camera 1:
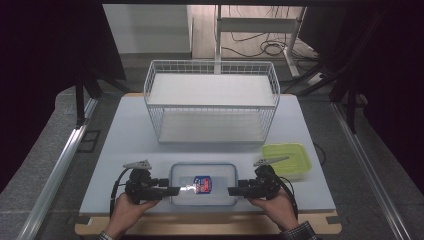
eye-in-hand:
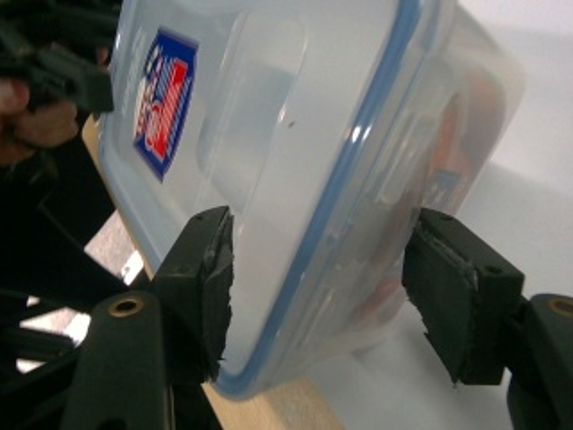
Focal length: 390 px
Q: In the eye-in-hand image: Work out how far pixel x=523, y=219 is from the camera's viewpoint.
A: 14.3 cm
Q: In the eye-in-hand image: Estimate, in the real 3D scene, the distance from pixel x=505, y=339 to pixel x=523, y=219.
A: 9.1 cm
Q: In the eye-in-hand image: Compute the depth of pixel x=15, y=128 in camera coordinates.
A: 27.3 cm
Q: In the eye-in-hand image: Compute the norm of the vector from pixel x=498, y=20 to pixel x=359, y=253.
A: 16.0 cm
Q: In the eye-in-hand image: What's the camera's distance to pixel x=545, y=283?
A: 13.1 cm
